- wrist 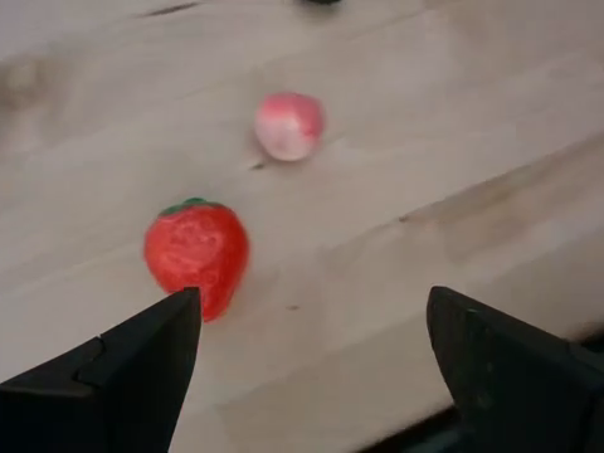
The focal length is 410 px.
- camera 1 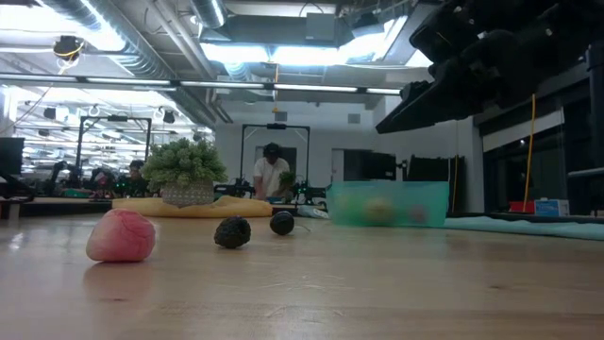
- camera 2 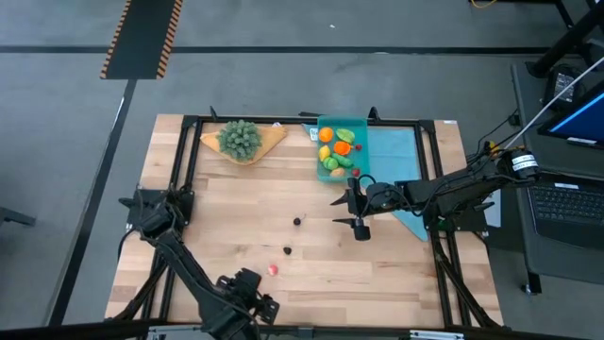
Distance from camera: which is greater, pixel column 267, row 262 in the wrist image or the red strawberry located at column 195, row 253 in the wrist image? pixel column 267, row 262 in the wrist image
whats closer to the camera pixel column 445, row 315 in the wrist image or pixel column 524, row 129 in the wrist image pixel column 445, row 315 in the wrist image
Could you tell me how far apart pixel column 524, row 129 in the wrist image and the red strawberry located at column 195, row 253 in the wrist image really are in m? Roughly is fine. 0.18 meters
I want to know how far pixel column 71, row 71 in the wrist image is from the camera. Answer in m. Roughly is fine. 0.18 meters
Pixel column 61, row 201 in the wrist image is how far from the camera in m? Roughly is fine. 0.18 meters
